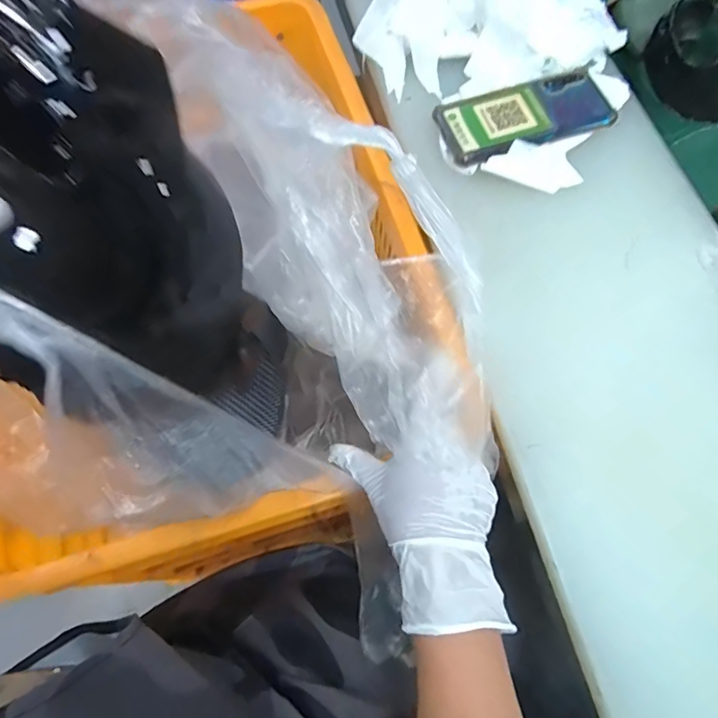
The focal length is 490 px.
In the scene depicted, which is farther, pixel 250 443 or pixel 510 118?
pixel 510 118

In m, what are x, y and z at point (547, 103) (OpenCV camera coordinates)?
(0.183, -0.247, 0.469)

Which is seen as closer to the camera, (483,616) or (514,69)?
(483,616)

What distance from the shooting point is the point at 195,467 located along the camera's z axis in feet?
0.974

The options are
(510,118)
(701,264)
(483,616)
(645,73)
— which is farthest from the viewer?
(645,73)

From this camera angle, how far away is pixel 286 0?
0.592 m

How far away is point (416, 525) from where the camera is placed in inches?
11.54

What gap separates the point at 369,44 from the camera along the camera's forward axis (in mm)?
533

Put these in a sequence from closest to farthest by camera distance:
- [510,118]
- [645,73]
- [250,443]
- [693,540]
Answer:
[250,443]
[693,540]
[510,118]
[645,73]

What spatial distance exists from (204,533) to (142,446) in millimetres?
96

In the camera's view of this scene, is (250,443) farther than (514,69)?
No

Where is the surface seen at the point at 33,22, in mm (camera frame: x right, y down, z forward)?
(-130, -134, 194)

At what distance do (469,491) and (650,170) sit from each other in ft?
1.144

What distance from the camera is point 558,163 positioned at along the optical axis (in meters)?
0.449

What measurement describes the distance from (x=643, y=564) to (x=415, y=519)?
20.7 cm

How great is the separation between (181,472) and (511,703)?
22.3cm

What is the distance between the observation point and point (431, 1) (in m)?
0.502

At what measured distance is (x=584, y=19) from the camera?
49.0 centimetres

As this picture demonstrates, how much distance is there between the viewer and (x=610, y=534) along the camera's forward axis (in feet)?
1.278

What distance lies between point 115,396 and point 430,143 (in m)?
0.365

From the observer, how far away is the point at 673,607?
0.354 meters

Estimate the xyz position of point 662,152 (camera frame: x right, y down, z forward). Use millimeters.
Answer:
(283, -193, 454)

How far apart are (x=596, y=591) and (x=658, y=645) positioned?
0.048 metres
